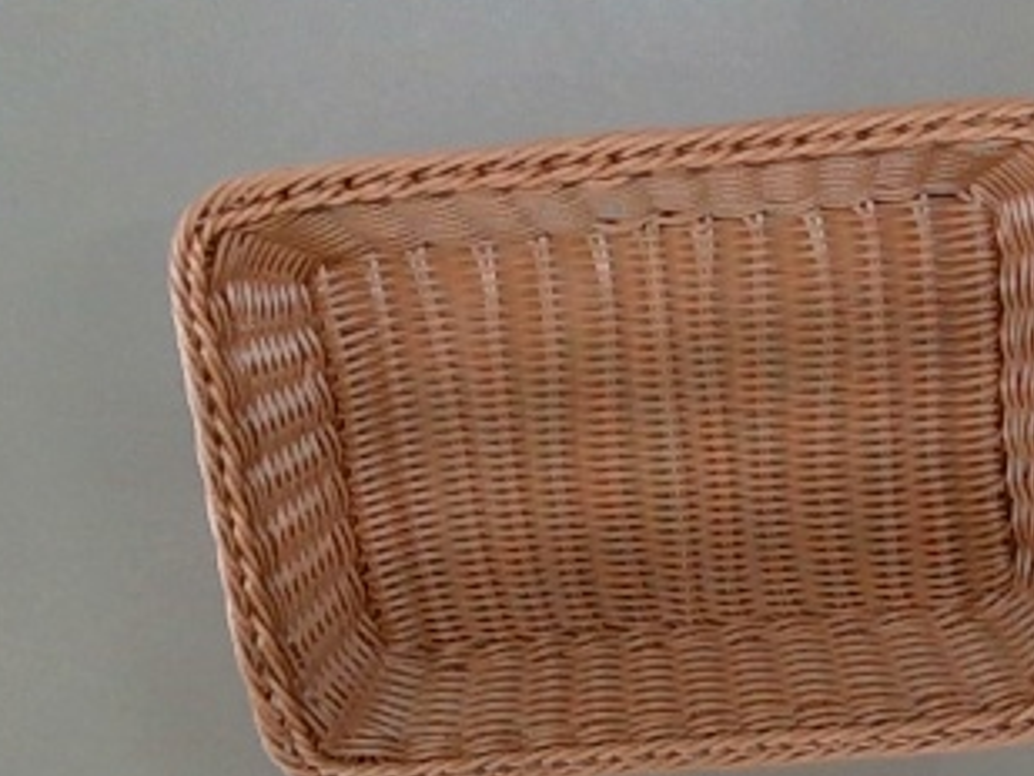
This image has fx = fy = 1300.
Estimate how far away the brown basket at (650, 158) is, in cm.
49.2
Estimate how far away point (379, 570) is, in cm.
54.6
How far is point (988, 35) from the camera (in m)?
0.503
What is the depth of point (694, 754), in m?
0.498
